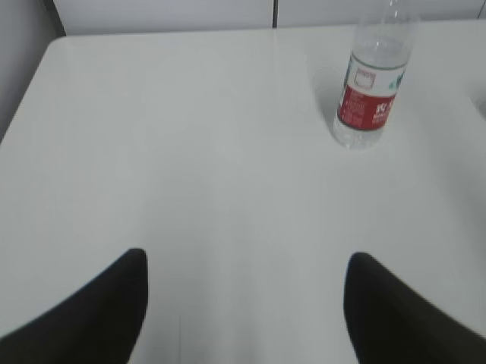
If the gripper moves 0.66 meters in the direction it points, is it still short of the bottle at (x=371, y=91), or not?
No.
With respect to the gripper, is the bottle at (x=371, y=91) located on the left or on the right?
Right.
